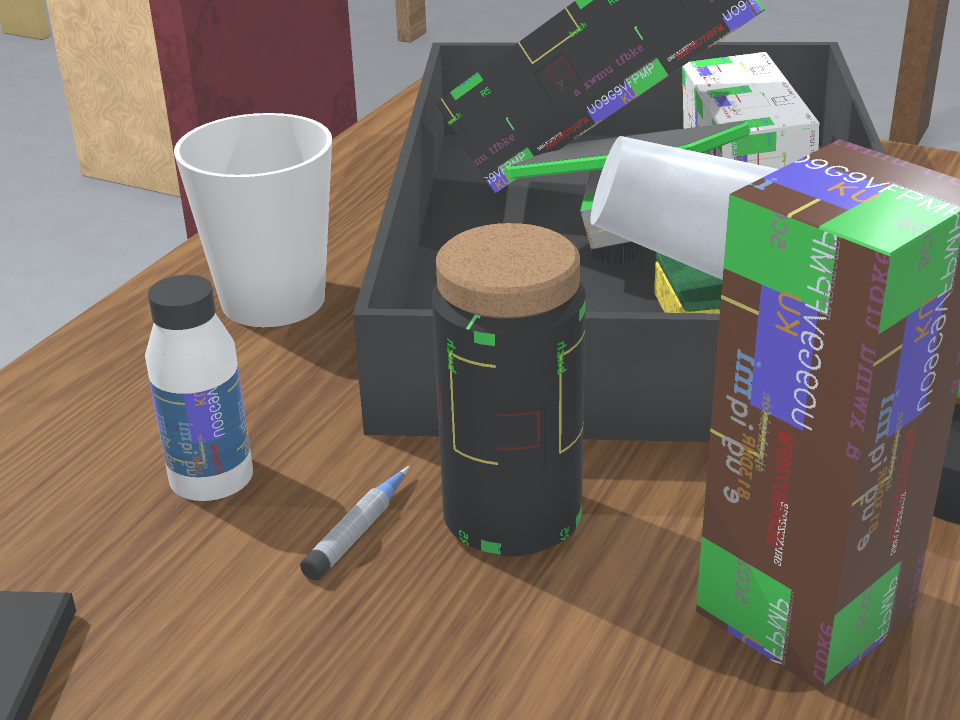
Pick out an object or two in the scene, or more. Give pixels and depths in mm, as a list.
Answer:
- box (830, 405): 497 mm
- bottle (196, 391): 647 mm

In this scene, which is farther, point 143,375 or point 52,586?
point 143,375

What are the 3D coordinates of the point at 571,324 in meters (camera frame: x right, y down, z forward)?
(0.039, -0.015, 0.579)

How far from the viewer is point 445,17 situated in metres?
3.775

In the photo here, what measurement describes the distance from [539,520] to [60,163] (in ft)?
8.608

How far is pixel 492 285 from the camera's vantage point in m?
0.562

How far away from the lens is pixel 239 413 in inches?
26.46

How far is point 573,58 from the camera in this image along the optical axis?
867 millimetres

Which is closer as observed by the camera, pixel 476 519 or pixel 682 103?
pixel 476 519

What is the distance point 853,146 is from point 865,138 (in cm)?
35.7

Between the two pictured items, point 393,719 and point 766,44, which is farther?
point 766,44

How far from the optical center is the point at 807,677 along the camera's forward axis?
0.565 meters

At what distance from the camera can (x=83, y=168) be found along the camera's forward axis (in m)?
2.935

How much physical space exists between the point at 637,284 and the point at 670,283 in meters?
0.056

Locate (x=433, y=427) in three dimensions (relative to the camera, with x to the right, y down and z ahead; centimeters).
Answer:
(-2.5, 3.6, 72.0)

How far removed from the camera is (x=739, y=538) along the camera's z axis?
0.563m

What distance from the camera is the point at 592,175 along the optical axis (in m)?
0.865

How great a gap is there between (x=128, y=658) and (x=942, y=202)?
384 millimetres
